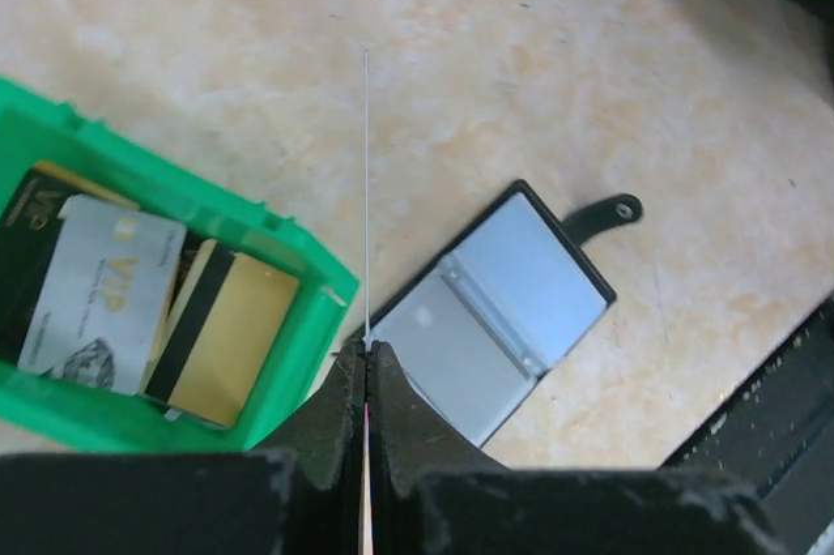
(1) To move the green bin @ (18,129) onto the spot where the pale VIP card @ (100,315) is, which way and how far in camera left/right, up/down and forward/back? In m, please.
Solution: Right by 0.021 metres, then down by 0.079 metres, then forward by 0.028 metres.
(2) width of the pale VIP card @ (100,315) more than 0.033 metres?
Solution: Yes.
